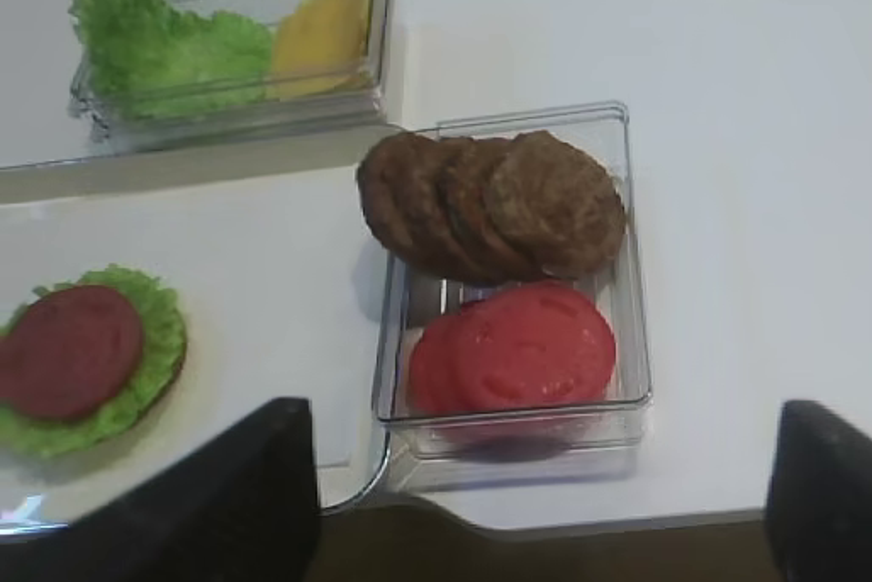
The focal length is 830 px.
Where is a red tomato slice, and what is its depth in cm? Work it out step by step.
Location: (536, 345)
Endpoints: (450, 353), (614, 336)
Apparent size = √((614 - 450)² + (353 - 336)²) = 165 px
Actual size ≈ 8.4 cm
Depth = focal length × actual size / apparent size = 830 × 8.4 / 165 = 42.3 cm
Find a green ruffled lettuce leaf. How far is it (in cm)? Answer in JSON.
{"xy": [43, 438], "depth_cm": 43.9}
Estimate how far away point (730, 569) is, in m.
1.20
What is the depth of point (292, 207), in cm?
53.6
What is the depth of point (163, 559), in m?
0.08
